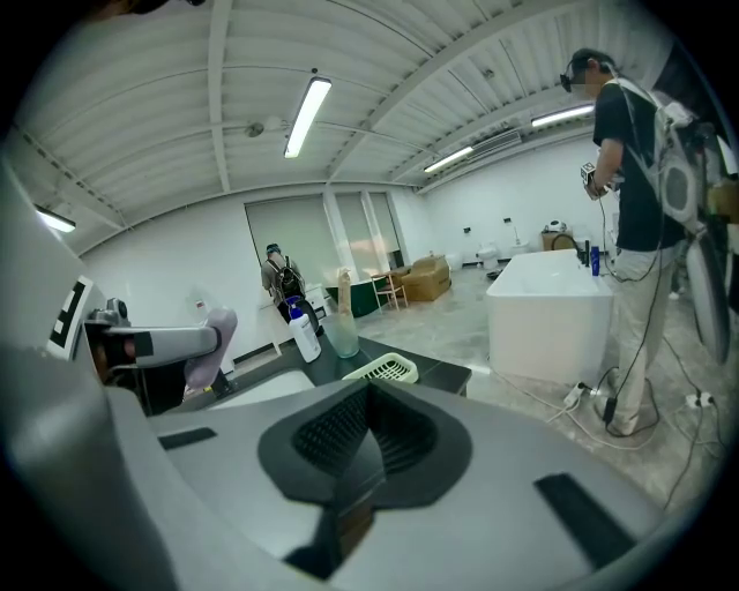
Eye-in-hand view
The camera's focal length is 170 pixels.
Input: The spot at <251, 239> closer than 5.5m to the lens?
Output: yes
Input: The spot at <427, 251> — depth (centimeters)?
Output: 453.5cm
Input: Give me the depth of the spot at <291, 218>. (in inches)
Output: 109.8in
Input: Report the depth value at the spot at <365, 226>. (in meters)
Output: 3.650m
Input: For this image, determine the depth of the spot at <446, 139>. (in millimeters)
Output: 2357mm
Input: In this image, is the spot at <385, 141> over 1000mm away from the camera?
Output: yes
